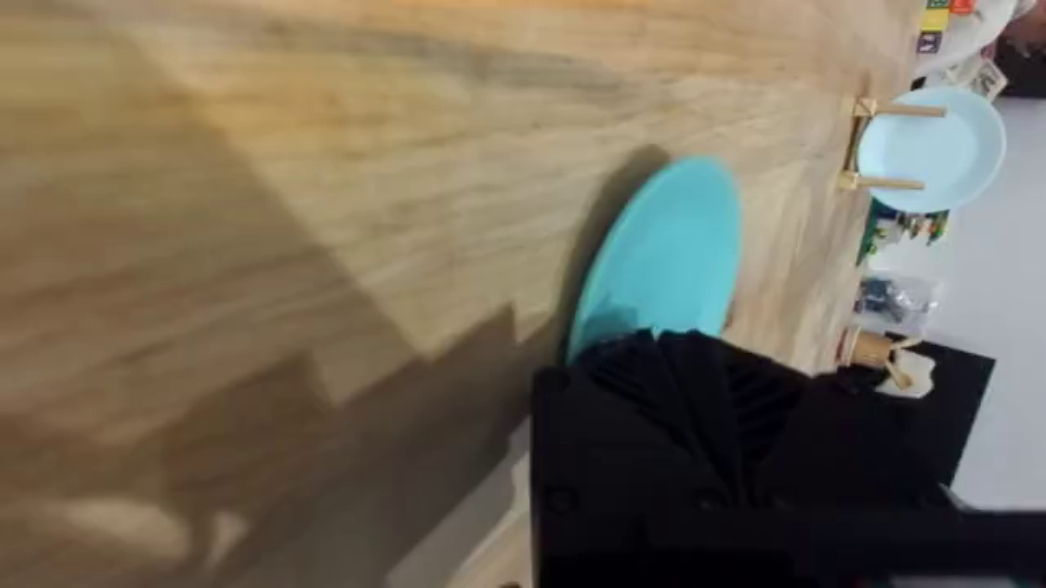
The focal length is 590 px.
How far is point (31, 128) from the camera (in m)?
0.067
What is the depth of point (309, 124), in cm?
9.6
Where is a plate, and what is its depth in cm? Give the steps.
Location: (942, 152)
Edges: (923, 90), (940, 210)
Span in pixels = √((940 - 923)² + (210 - 90)²) = 121 px
Physical span ≈ 11.2 cm
Depth = focal length · physical span / span in pixels = 590 · 11.2 / 121 = 54.6 cm
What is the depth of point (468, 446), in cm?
15.7
